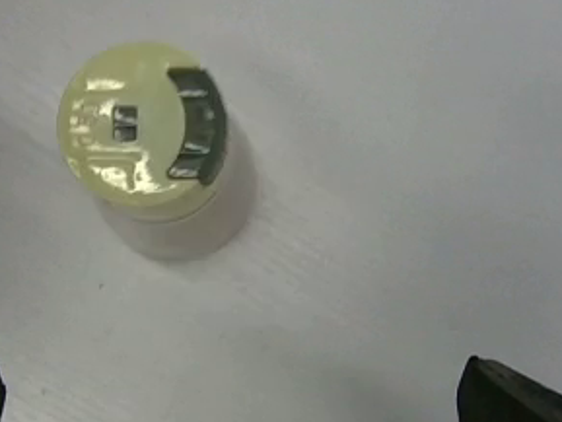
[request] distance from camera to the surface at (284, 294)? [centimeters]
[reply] 30.4 cm.
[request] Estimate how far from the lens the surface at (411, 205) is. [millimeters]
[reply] 310 mm.
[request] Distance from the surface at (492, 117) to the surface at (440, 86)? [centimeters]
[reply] 2.4 cm.
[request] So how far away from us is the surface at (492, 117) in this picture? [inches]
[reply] 12.4 in.
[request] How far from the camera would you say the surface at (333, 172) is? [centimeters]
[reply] 31.0 cm.
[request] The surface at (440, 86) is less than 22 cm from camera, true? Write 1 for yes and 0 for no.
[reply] 0
